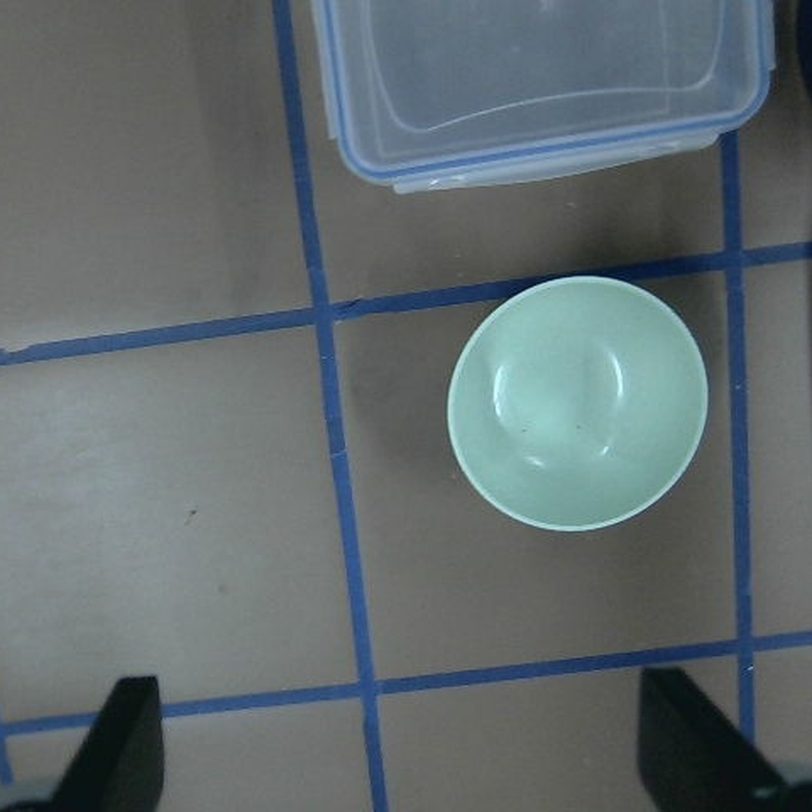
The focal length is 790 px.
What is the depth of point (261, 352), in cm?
46.6
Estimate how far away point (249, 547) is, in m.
0.488
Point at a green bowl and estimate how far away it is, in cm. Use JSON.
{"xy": [579, 389], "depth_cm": 46.0}
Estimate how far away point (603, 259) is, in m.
0.454
